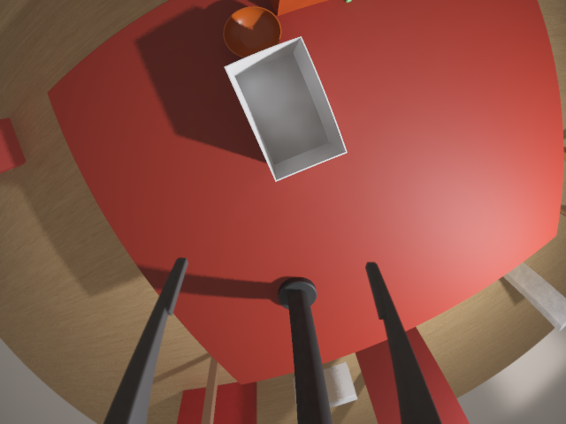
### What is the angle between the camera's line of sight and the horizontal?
67 degrees

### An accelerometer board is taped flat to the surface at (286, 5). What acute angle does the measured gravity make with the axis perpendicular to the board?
90 degrees

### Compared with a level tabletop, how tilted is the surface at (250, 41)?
0 degrees

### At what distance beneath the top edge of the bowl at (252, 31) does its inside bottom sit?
3.1 centimeters

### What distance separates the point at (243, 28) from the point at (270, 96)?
13.7 centimeters

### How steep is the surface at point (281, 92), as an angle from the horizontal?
0 degrees

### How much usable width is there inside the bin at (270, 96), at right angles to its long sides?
11.1 centimeters

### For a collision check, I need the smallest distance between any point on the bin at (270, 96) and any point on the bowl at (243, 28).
0.6 centimeters

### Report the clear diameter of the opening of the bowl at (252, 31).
9.2 centimeters

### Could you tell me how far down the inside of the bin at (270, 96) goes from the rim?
10.7 centimeters

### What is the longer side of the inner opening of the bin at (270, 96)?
17.8 centimeters

